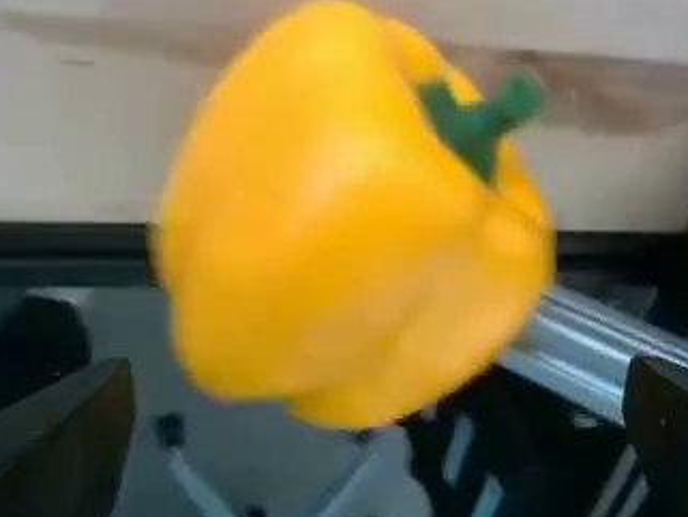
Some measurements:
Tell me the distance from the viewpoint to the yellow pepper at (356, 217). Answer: About 0.131 m.
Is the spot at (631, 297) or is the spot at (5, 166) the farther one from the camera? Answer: The spot at (631, 297).
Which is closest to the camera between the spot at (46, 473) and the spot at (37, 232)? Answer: The spot at (46, 473).
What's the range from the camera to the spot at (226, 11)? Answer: About 0.178 m.
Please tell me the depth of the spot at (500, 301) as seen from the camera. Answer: About 0.160 m.
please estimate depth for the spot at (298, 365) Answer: About 0.150 m.
